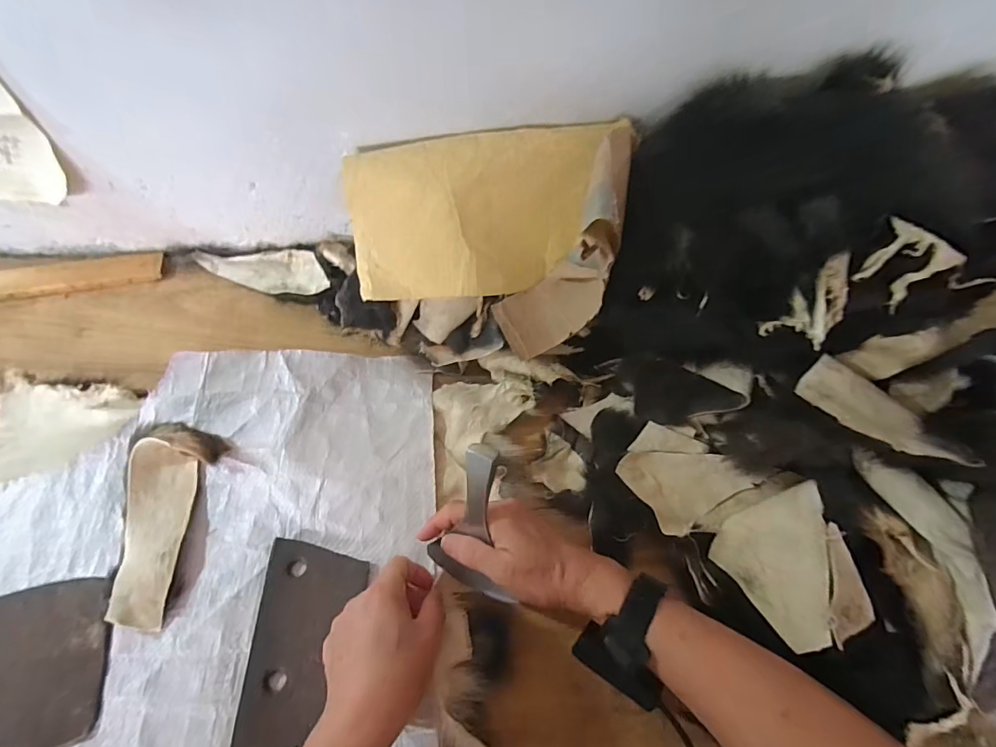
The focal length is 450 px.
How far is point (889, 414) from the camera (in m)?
0.33
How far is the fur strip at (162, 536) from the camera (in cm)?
39.9
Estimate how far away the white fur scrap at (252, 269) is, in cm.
59.6
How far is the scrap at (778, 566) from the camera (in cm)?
36.1
